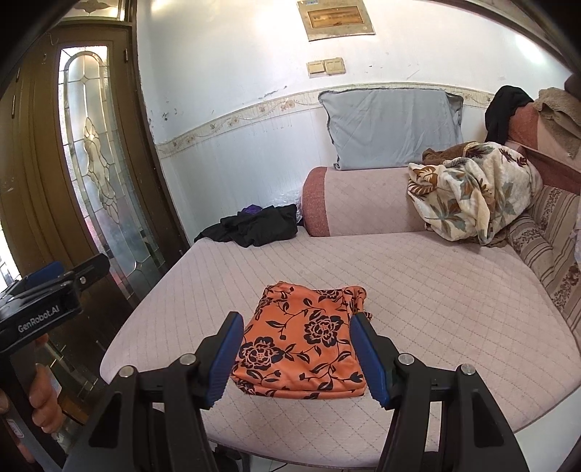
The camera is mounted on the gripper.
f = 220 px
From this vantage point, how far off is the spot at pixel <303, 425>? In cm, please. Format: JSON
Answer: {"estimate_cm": 27.8}
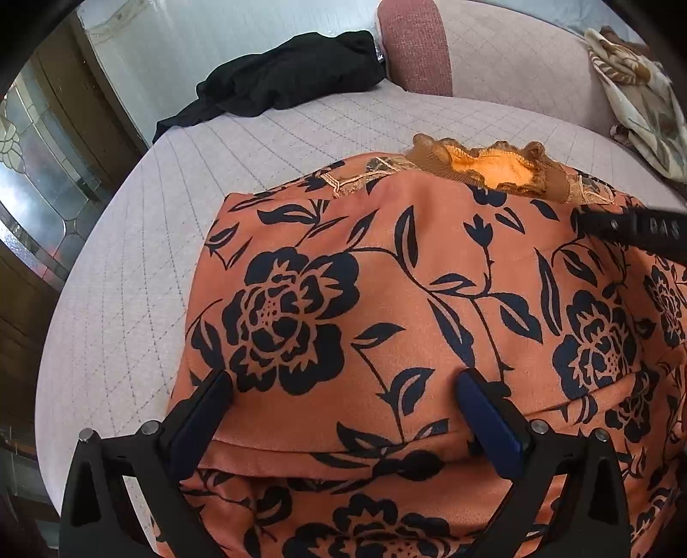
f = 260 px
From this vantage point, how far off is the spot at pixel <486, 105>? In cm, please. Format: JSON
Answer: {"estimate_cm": 28.1}
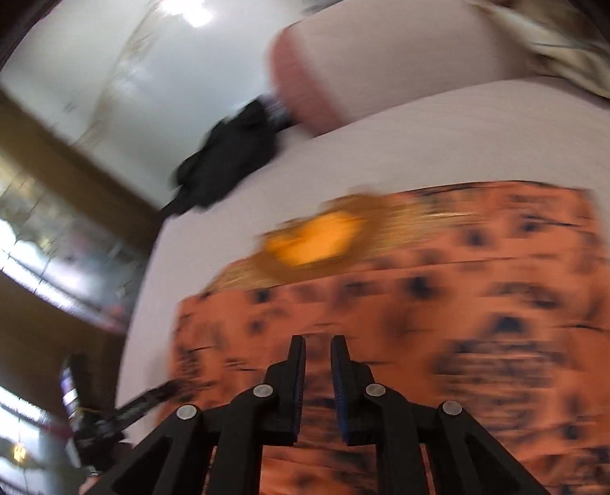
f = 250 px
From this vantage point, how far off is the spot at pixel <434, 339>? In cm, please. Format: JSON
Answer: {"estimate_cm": 11.8}
